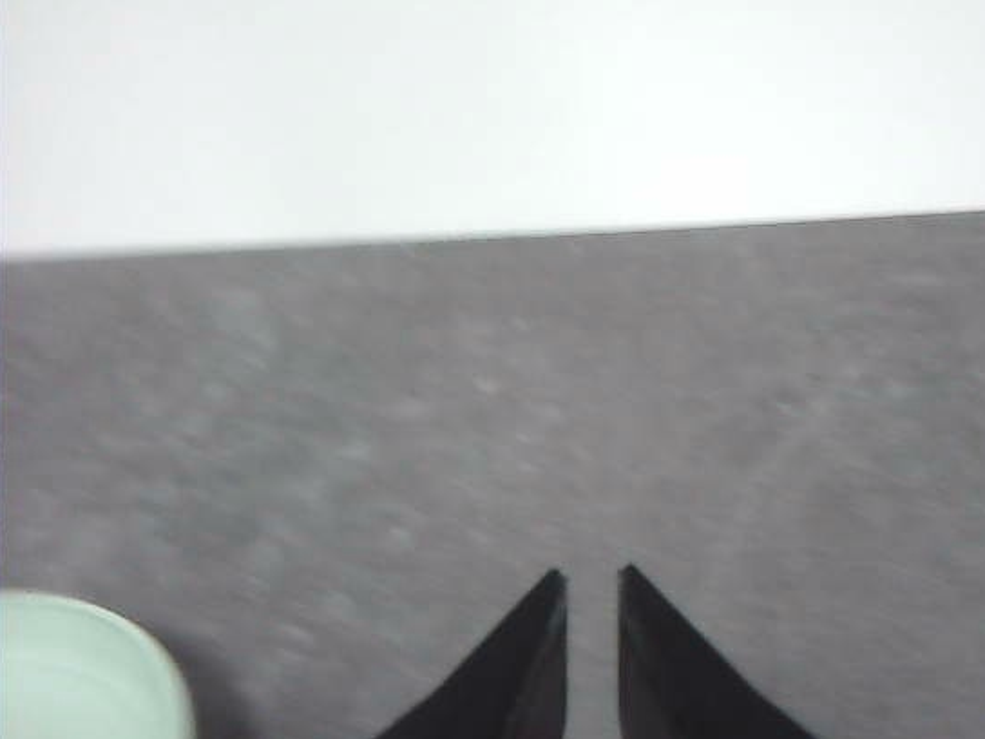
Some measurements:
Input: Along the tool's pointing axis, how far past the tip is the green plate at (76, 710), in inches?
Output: Around 4.4 inches.
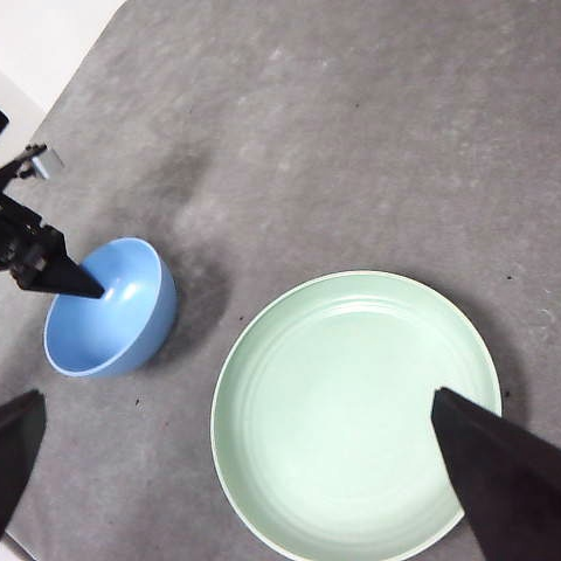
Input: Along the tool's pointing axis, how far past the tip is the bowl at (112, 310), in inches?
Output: Around 14.5 inches.
